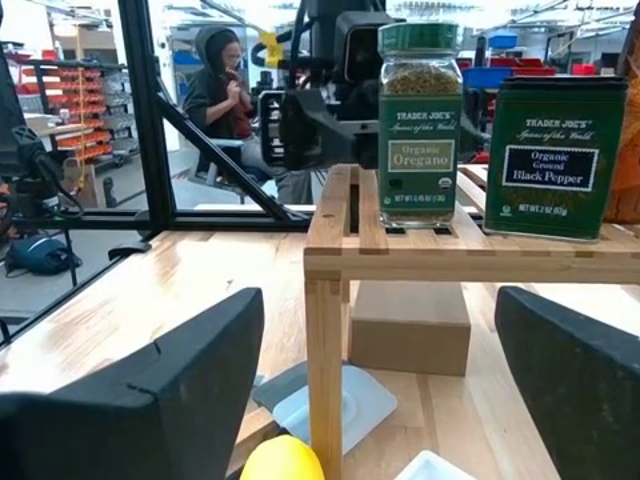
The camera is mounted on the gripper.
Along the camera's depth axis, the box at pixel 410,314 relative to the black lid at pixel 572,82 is farther.
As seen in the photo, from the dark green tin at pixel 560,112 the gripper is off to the left.
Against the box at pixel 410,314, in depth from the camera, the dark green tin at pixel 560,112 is closer.
